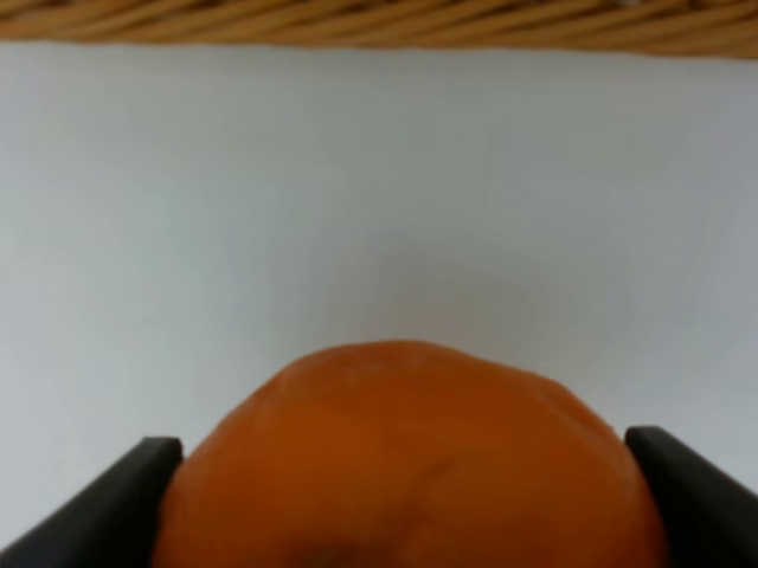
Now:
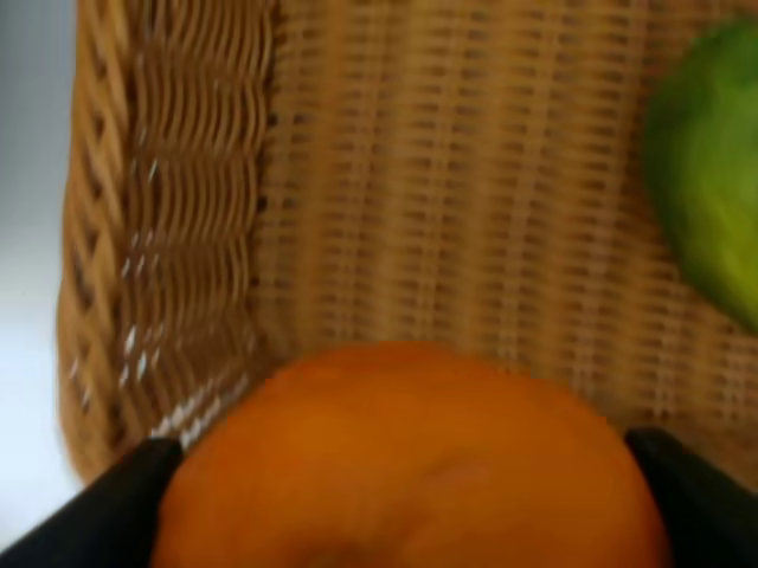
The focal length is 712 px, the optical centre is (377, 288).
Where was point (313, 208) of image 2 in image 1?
out of view
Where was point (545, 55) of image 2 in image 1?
out of view
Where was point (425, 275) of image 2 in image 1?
out of view
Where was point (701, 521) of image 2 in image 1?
on the gripper
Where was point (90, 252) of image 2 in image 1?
out of view
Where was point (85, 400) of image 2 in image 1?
out of view
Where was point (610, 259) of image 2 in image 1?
out of view
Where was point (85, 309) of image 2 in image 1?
out of view
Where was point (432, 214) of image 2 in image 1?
out of view
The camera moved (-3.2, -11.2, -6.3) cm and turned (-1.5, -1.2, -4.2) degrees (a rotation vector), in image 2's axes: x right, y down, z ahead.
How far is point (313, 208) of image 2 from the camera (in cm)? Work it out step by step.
Match in image 1: out of view, so can't triangulate
Depth ≈ 21.9 cm
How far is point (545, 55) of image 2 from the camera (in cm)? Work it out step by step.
Match in image 1: out of view, so can't triangulate
Depth ≈ 21.0 cm
